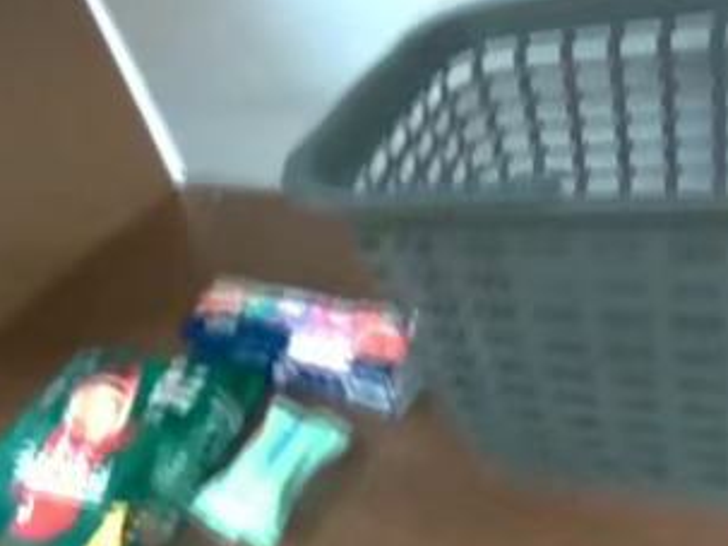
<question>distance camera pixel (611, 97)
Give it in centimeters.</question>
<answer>61.7</answer>
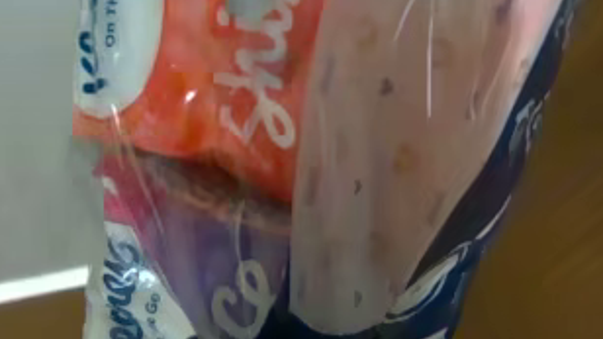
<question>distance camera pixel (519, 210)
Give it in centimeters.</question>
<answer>34.0</answer>
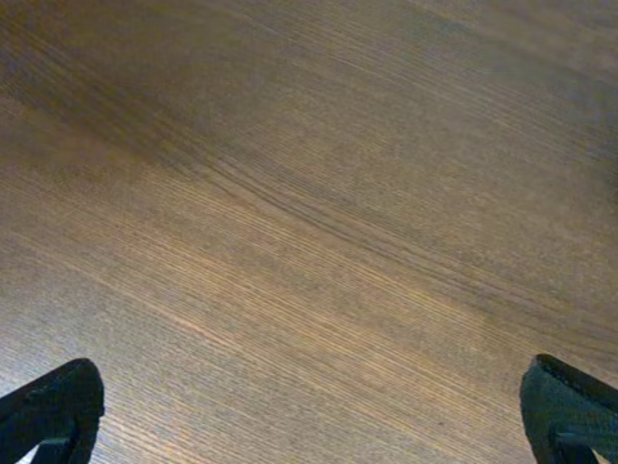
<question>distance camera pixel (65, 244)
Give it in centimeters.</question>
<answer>31.2</answer>
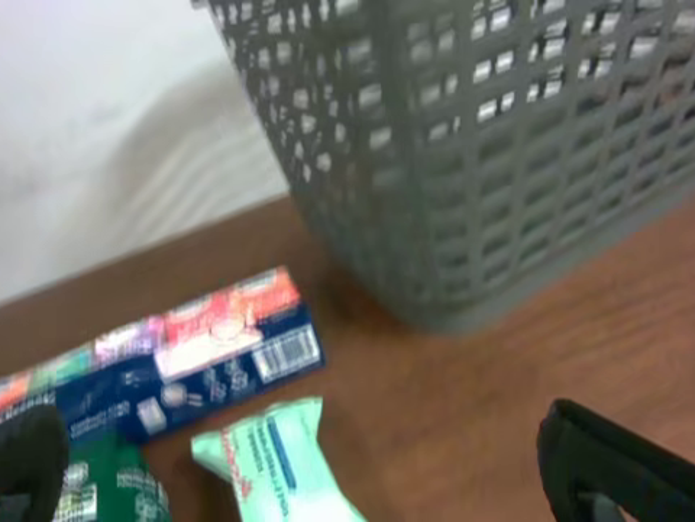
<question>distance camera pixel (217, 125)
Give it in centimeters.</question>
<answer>56.6</answer>
